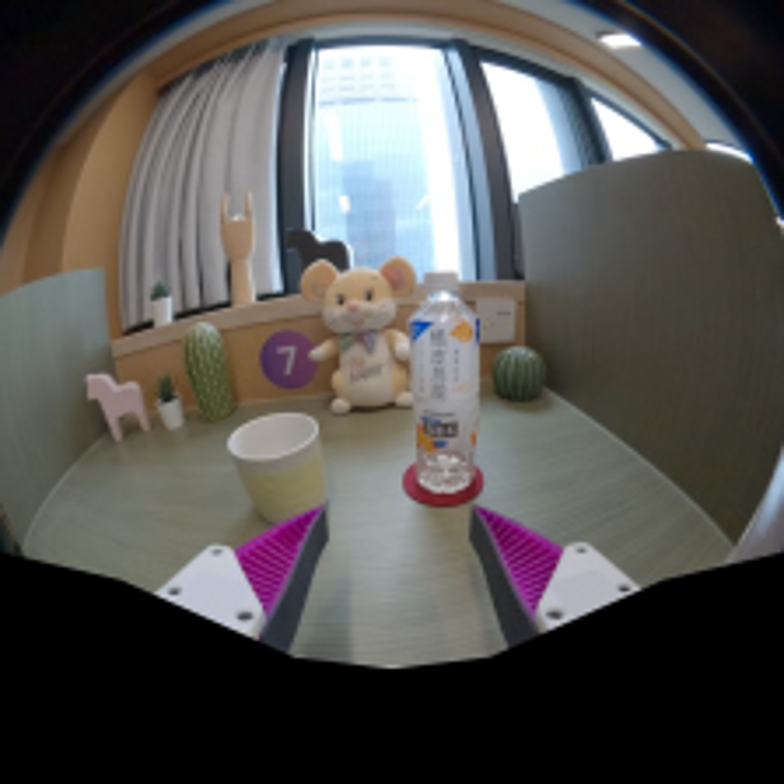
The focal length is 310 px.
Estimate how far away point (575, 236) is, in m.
0.372
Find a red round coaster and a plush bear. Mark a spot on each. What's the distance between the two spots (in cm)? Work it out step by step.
Red round coaster: at (411, 481), depth ≈ 33.0 cm
Plush bear: at (358, 302), depth ≈ 45.6 cm
Gap in the image plane ≈ 24.7 cm
Depth gap = 45.6 − 33.0 = 12.6 cm
Straight-line distance = √(gap in the image plane² + depth gap²) = √(24.7² + 12.6²) = 27.7 cm
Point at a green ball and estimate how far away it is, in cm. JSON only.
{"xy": [519, 372], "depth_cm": 49.6}
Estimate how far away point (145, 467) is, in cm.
35.9
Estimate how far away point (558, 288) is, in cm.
46.2
